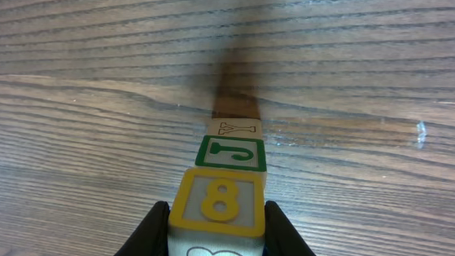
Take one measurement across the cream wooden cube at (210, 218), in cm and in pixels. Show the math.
Actual size: about 2.8 cm
Edge pixels: (169, 218), (264, 218)
Size in pixels = 264 - 169 = 95 px
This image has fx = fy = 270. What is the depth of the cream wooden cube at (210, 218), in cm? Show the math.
Distance = focal length * actual size / size in pixels = 270 * 2.8 / 95 = 8.0 cm
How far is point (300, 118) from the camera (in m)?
0.154
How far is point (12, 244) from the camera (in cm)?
24.1
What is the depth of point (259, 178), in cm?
9.0
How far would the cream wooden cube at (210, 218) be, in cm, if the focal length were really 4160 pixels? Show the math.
Distance = focal length * actual size / size in pixels = 4160 * 2.8 / 95 = 122.6 cm
